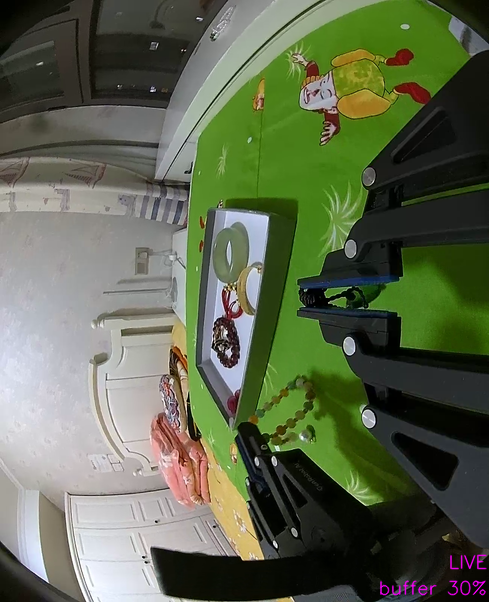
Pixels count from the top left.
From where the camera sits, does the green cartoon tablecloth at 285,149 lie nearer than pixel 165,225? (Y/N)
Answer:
Y
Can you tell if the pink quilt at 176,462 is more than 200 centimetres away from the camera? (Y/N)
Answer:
N
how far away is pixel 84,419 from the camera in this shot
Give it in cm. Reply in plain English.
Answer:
Along the camera's viewing axis, pixel 84,419 is 129.2 centimetres out.
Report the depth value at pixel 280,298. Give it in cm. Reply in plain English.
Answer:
The scene depth at pixel 280,298 is 24.4 centimetres.
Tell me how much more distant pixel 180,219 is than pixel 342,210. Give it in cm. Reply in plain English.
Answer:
The difference in camera distance, pixel 180,219 minus pixel 342,210, is 96.3 centimetres.
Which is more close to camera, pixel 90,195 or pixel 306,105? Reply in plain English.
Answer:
Of the two, pixel 90,195 and pixel 306,105, the one nearest the camera is pixel 306,105.
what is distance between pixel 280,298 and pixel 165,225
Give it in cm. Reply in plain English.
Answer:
Measured in 3D, the distance from pixel 280,298 to pixel 165,225 is 137.0 centimetres.
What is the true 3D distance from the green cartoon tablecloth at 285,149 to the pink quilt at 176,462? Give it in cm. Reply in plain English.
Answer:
A string stretched from the green cartoon tablecloth at 285,149 to the pink quilt at 176,462 would measure 161.9 centimetres.
